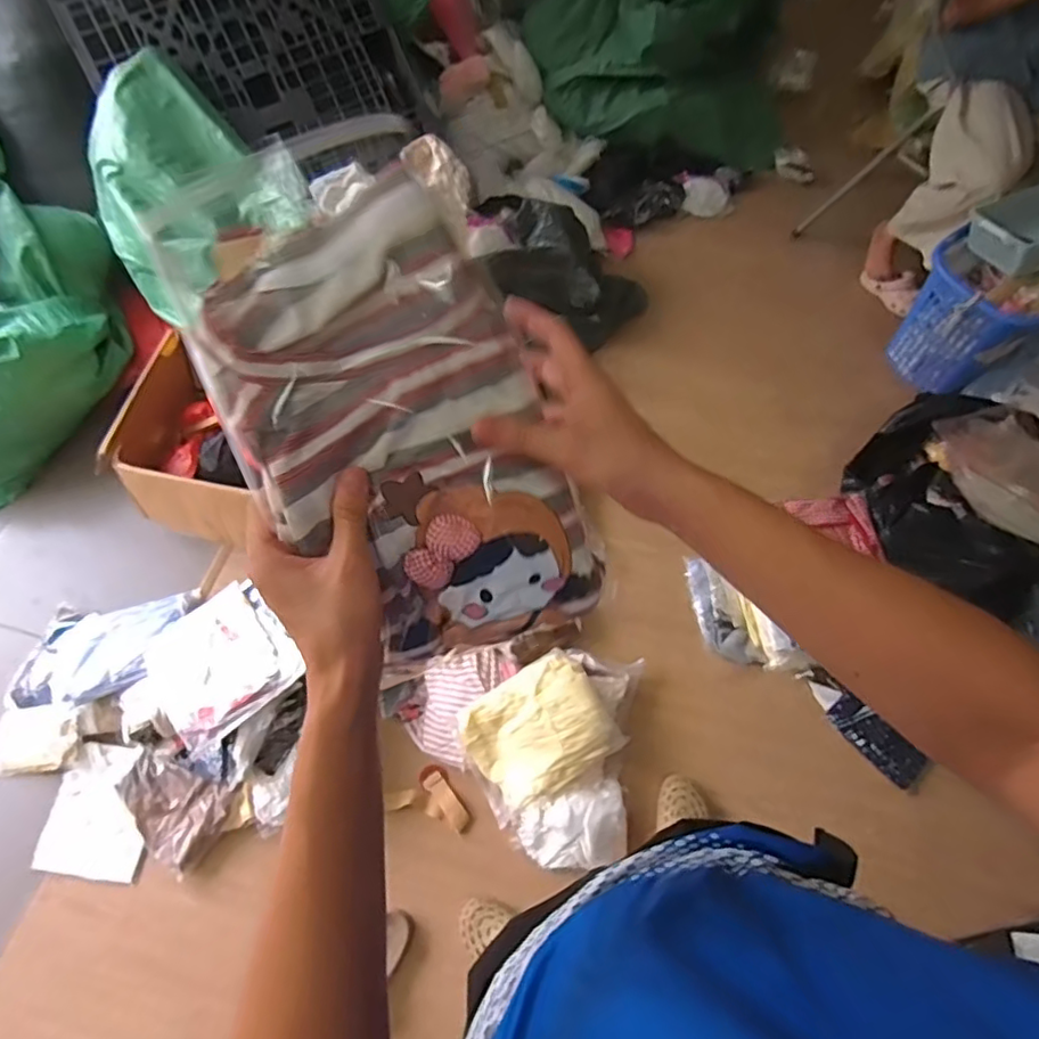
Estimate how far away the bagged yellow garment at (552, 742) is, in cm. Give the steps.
Edge pixels: (478, 772), (601, 692)
Actual span: about 32.3 cm
Span in the image = sqrt((601 - 478)^2 + (772 - 692)^2) = 147 px
Focal length: about 640 px
Distance from the camera = focal length * actual span / span in the image = 640 * 32.3 / 147 = 140.6 cm
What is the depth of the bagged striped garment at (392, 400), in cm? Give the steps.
Edge pixels: (277, 141), (482, 645)
Actual span: about 34.0 cm
Span in the image = sqrt((482 - 277)^2 + (645 - 141)^2) = 544 px
Distance from the camera = focal length * actual span / span in the image = 640 * 34.0 / 544 = 40.0 cm
